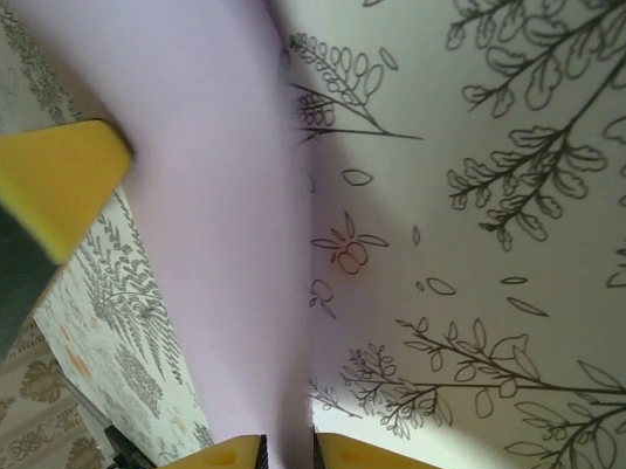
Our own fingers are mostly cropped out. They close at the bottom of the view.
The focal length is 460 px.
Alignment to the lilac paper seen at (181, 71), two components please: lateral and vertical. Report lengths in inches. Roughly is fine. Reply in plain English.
Aiming the tool tip at the lilac paper without moving forward requires 1 inch to the left and 3 inches up.
